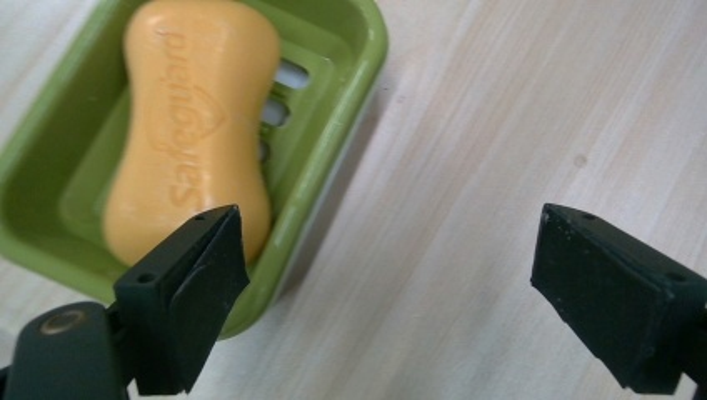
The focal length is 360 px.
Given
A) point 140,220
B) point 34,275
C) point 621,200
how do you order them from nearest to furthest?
point 140,220
point 34,275
point 621,200

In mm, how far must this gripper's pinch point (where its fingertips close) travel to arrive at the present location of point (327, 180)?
24

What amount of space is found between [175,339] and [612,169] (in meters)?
0.18

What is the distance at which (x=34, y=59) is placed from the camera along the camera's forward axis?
0.489 feet

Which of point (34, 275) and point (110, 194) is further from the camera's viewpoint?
point (34, 275)

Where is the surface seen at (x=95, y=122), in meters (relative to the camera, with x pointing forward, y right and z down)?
(0.127, -0.091, -0.028)

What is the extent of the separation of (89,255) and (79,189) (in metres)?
0.03

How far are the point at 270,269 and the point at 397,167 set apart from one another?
7.1cm

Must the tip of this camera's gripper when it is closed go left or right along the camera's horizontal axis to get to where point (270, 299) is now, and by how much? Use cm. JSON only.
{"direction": "left", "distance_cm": 3.6}

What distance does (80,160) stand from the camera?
0.13 meters

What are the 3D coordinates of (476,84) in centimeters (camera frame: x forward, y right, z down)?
(16.2, 5.5, -5.2)

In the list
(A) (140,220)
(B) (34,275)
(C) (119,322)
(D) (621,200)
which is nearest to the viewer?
(C) (119,322)

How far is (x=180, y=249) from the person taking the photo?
2.80 inches

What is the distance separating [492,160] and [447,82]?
40 mm

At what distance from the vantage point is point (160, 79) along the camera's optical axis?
0.356ft

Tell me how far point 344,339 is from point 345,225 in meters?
0.04

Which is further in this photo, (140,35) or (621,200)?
(621,200)

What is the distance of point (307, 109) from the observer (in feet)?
0.48

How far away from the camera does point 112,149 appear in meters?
0.13

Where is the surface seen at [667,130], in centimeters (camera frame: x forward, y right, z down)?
(16.5, 14.4, -3.2)

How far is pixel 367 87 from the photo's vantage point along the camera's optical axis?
0.400ft

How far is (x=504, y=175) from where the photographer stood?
0.515 ft

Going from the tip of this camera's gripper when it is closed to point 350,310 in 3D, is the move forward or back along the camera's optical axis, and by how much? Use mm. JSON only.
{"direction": "forward", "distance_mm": 32}

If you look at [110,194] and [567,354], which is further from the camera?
[567,354]

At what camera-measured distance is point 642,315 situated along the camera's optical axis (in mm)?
64

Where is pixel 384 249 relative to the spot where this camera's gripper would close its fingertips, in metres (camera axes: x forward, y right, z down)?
(0.036, 0.003, 0.013)

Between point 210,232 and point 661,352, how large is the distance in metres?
0.09
